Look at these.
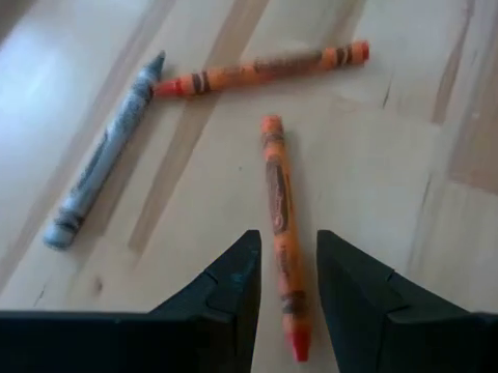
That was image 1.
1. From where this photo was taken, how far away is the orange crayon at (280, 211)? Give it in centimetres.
about 12.1 cm
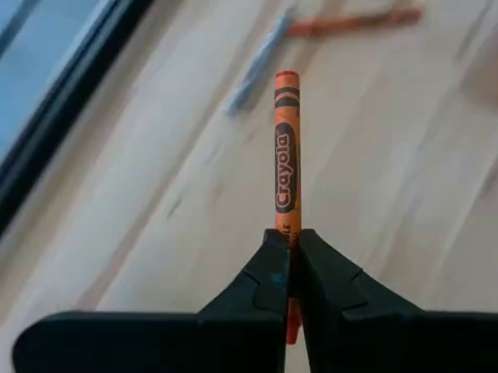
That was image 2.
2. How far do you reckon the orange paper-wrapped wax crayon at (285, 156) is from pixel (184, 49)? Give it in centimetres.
about 19.3 cm
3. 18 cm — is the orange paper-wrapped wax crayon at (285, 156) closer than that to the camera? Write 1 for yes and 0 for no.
1
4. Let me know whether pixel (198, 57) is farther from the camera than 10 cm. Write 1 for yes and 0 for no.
1
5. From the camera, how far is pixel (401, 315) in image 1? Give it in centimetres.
about 5.6 cm
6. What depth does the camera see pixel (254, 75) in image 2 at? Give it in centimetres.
about 24.1 cm
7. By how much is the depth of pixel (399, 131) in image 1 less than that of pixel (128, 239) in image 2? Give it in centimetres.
10.4 cm
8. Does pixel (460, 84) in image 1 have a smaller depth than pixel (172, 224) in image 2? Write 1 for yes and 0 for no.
1
